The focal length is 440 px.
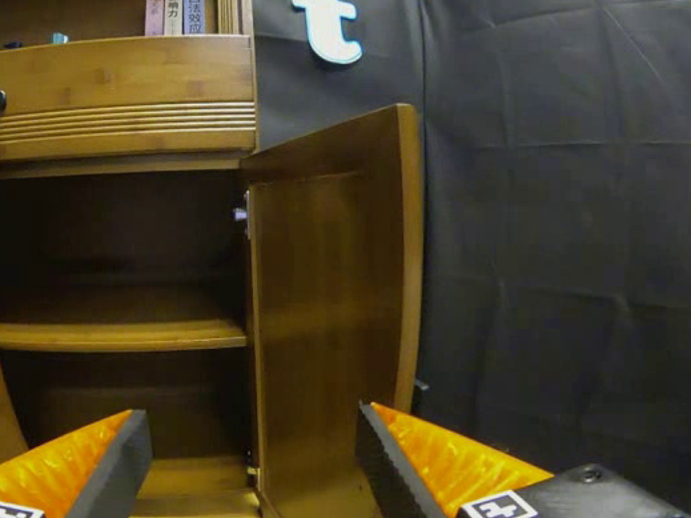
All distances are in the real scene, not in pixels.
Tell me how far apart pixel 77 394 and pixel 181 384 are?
0.229m

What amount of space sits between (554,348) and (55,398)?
1.117 m

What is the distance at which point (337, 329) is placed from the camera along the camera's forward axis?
274mm

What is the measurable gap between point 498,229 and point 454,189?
0.619 feet

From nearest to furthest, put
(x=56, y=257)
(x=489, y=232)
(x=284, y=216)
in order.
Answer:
(x=284, y=216), (x=56, y=257), (x=489, y=232)

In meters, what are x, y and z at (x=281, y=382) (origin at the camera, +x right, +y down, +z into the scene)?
(-0.057, 0.137, 0.395)

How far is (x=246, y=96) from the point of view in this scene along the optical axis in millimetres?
423

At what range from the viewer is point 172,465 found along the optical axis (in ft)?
1.856

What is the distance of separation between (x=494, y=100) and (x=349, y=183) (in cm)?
98.2

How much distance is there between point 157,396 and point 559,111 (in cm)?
116.3

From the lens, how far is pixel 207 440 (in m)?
0.648

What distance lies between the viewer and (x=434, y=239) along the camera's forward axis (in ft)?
3.982

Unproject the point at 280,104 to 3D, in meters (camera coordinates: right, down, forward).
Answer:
(-0.150, -0.434, 0.983)

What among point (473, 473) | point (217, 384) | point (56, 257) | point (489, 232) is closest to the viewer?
point (473, 473)

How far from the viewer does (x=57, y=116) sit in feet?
1.134

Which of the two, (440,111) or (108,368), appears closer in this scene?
(108,368)

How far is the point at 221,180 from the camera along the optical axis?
792 mm

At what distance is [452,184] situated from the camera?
116.2cm

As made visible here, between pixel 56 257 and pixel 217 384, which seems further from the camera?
pixel 217 384

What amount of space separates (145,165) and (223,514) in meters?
0.611

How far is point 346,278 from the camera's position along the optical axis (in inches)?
10.15

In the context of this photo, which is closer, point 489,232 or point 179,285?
point 179,285

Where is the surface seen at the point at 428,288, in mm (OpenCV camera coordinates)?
(246, 99, 1240)
